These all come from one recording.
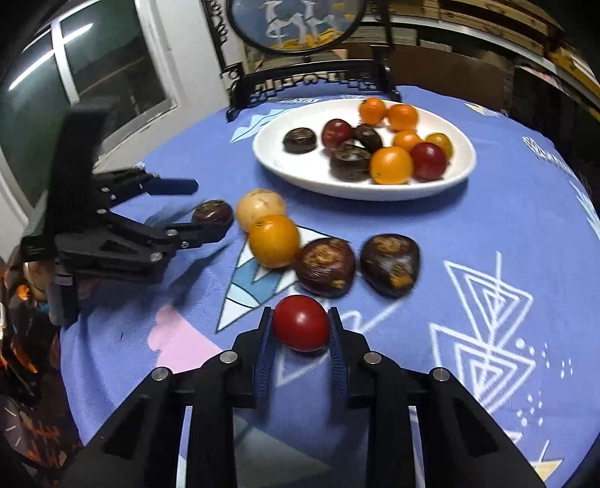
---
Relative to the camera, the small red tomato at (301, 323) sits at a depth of 0.106 metres.
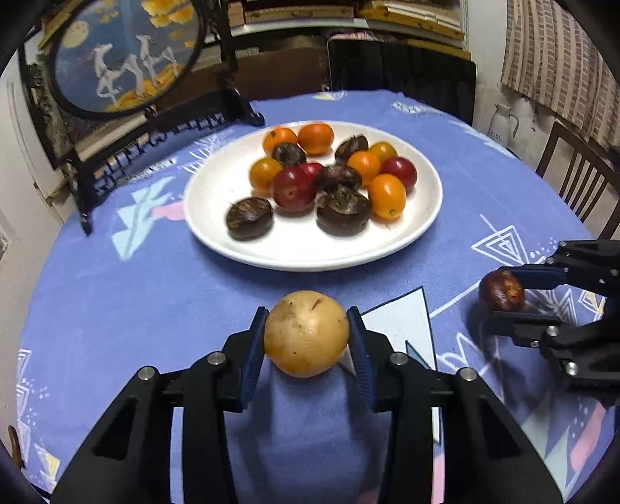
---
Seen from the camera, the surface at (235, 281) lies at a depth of 0.178 metres.
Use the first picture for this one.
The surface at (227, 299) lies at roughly 0.156 metres from the camera.
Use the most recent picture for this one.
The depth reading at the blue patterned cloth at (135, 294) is 0.176 metres.
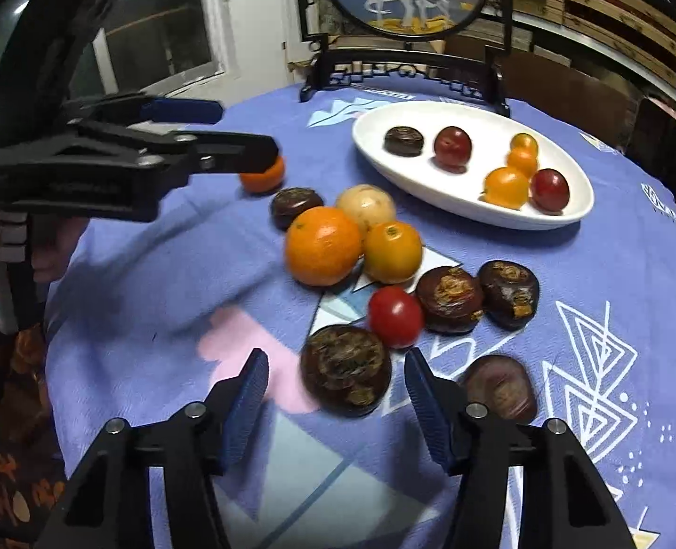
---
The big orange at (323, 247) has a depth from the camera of 0.153 metres.
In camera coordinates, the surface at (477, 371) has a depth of 0.115 metres.
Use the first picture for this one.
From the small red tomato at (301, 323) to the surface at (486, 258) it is 0.151 metres.
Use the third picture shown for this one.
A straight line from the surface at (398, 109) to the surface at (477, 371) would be 0.315 metres long.
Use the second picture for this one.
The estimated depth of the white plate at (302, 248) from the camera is 0.187 metres.
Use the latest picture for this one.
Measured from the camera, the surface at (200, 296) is 0.174 metres away.
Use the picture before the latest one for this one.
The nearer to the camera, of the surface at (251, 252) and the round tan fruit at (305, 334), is the round tan fruit at (305, 334).
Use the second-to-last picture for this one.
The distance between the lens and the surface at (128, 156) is 0.309 metres.
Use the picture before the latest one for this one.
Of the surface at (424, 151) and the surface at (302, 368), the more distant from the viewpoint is the surface at (424, 151).
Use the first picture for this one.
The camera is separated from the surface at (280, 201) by 0.180 metres.
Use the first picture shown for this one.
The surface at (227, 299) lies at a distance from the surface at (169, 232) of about 0.062 metres.
